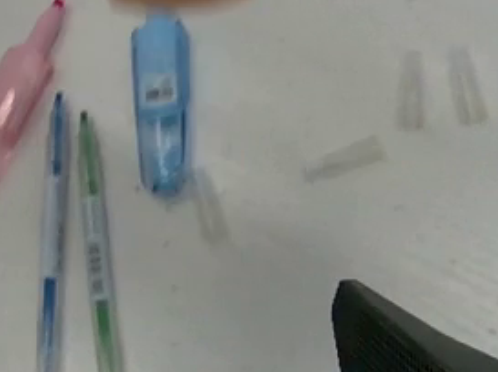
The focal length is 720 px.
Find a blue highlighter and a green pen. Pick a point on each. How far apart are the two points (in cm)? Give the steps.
Blue highlighter: at (159, 42), depth ≈ 33.3 cm
Green pen: at (103, 303), depth ≈ 31.6 cm
Difference in the image plane ≈ 12.1 cm
Depth difference = 33.3 − 31.6 = 1.7 cm
Straight-line distance = √(difference in the image plane² + depth difference²) = √(12.1² + 1.7²) = 12.2 cm
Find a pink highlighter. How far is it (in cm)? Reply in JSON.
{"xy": [13, 93], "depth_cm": 35.2}
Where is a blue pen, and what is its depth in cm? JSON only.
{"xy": [50, 345], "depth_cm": 32.1}
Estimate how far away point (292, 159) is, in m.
0.31
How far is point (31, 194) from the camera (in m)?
0.35
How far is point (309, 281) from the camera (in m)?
0.30
